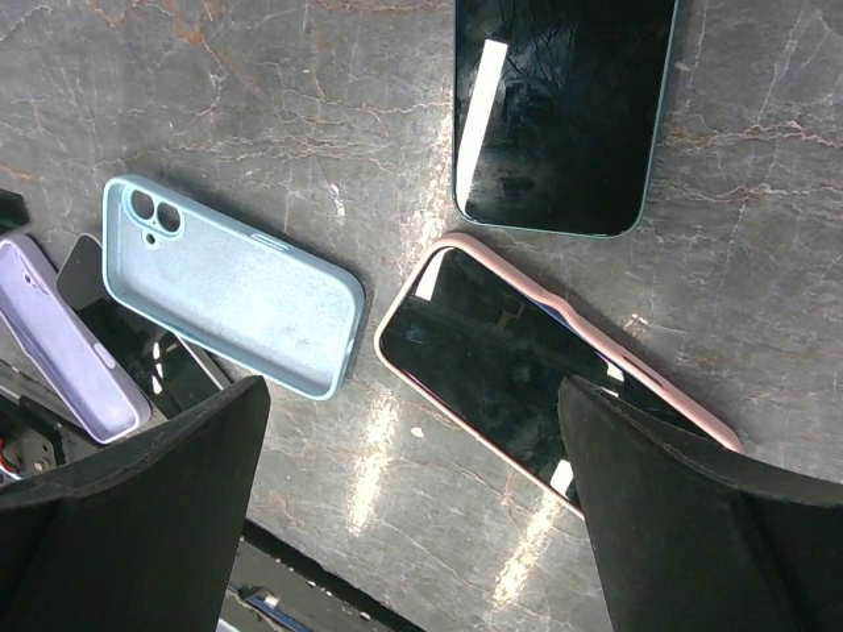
Which is farther from the tips of the gripper's fingers, the black phone at (560, 78) or the dark phone at (466, 336)?
a. the black phone
b. the dark phone

a.

Would you say the lilac phone case at (98, 391) or the pink-cased phone at (627, 362) is farther from the gripper's fingertips?
a. the lilac phone case
b. the pink-cased phone

a.

